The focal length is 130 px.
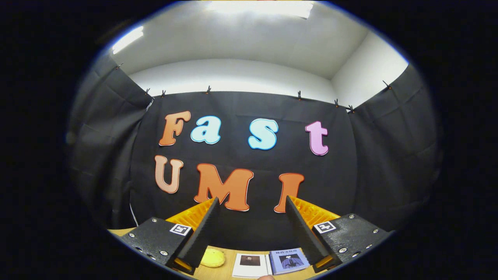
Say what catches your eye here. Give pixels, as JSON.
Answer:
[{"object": "table", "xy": [222, 270]}]

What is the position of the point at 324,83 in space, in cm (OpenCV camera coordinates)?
(148.4, -147.3, 203.1)

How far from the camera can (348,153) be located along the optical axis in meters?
0.785

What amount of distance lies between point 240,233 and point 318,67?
3.093 m

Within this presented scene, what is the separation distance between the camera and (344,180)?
0.711 meters

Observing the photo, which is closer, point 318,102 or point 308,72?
point 318,102

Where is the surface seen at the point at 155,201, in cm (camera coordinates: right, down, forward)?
(-76.6, 51.5, 68.9)

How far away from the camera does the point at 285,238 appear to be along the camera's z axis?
23.59 inches

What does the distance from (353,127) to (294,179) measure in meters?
0.788

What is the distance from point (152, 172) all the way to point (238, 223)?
80.0 centimetres

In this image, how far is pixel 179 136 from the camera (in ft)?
2.879

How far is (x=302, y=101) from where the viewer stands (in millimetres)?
965

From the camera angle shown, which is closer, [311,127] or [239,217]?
[239,217]

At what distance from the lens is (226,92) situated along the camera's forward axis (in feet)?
3.332

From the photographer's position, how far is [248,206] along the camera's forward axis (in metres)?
0.686

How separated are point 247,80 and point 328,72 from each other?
5.822 feet

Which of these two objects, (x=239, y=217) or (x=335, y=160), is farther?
(x=335, y=160)

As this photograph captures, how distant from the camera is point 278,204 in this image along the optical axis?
2.244 ft
